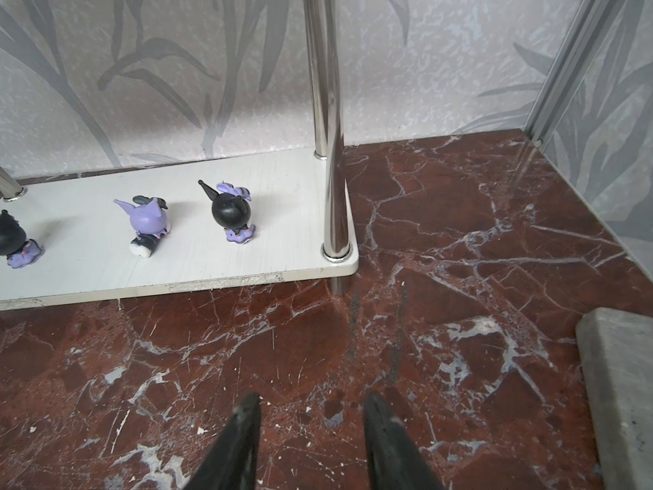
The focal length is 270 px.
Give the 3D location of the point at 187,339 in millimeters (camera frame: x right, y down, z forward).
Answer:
(-156, 98, 295)

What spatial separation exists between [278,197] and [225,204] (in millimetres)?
88

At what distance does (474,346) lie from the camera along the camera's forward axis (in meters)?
0.276

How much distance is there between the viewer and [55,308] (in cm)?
33.1

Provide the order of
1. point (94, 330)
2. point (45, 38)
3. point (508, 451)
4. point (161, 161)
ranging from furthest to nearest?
point (161, 161), point (45, 38), point (94, 330), point (508, 451)

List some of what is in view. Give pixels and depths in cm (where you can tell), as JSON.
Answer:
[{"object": "chrome posts", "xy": [329, 127], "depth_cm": 17.4}, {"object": "grey rectangular block", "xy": [648, 390]}]

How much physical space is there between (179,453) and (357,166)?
1.345ft

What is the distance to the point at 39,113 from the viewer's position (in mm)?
478

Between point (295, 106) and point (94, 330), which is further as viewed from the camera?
point (295, 106)

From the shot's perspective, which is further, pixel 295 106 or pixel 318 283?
pixel 295 106

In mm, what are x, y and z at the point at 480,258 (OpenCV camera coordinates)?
(179, 15, 336)

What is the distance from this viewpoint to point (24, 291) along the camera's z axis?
268 millimetres

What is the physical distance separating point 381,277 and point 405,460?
268 mm

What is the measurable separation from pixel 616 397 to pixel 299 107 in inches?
19.85

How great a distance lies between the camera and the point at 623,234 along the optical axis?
0.395 meters

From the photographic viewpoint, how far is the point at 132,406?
25.7 centimetres

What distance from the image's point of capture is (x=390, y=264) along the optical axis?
1.113 feet

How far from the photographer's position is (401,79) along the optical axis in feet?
1.529
